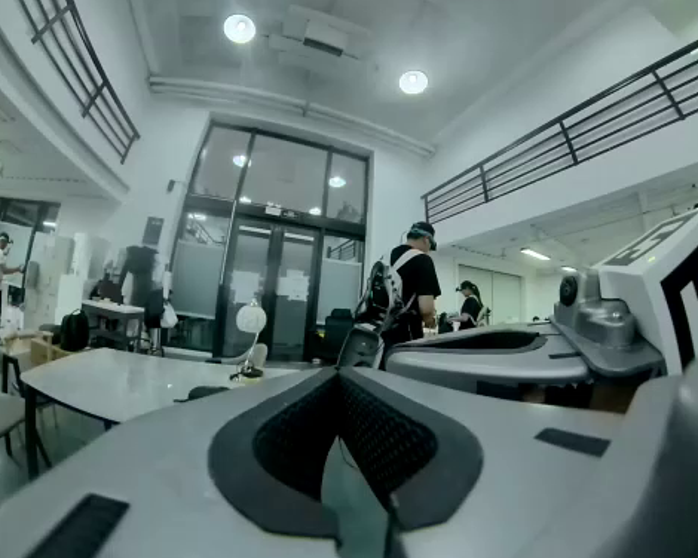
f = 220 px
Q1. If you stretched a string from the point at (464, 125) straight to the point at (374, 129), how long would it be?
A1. Around 5.9 feet.

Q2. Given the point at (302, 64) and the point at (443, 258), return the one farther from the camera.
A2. The point at (443, 258) sits farther back.

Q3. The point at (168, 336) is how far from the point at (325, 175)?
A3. It's about 13.7 feet.

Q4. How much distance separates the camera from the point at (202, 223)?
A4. The depth is 11.0 feet.

